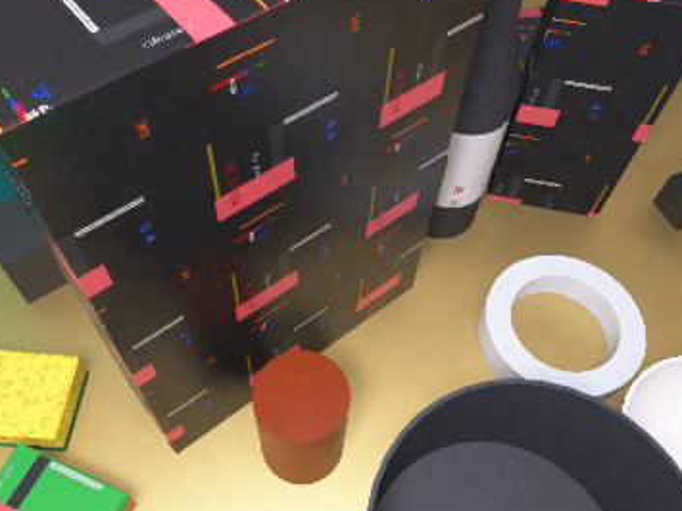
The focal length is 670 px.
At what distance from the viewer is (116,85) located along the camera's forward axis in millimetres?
195

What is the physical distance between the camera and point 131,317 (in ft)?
0.93

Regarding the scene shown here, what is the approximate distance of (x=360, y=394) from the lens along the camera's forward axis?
1.471 ft

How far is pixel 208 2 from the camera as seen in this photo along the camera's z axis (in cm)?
21.3

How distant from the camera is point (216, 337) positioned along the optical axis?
13.57 inches

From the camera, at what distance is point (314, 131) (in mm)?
276

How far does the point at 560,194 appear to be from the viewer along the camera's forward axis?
0.53 meters

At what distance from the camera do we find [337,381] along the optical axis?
0.36m

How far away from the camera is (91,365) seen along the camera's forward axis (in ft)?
1.48
